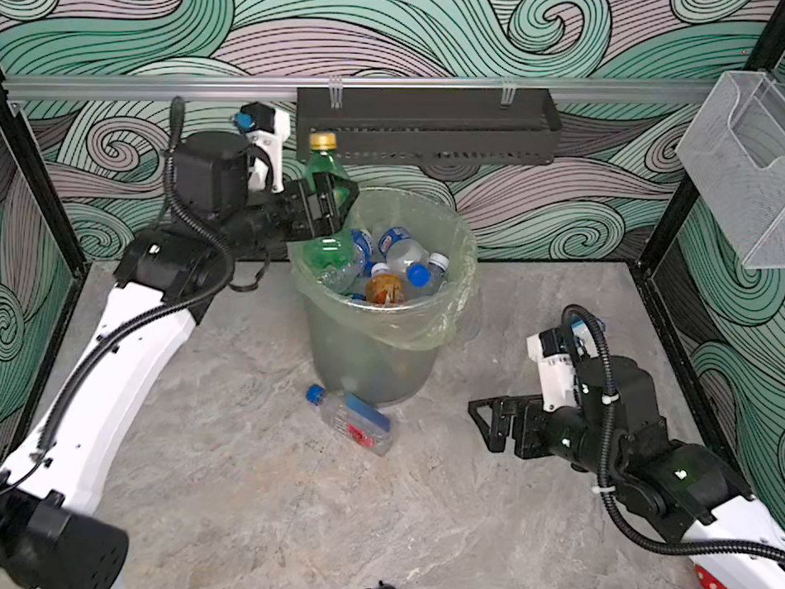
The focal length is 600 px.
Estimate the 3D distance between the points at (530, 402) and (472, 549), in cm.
31.1
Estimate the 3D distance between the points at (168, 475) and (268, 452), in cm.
15.7
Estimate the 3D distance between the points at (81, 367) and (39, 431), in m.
0.055
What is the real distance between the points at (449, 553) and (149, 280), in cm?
60.5
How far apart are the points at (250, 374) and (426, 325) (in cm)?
38.1
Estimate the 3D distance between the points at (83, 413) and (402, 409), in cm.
64.1
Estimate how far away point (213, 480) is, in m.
0.936
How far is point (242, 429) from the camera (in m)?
0.993
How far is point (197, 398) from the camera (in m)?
1.028
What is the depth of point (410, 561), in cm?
85.3
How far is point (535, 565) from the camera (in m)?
0.852
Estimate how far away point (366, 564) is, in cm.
85.6
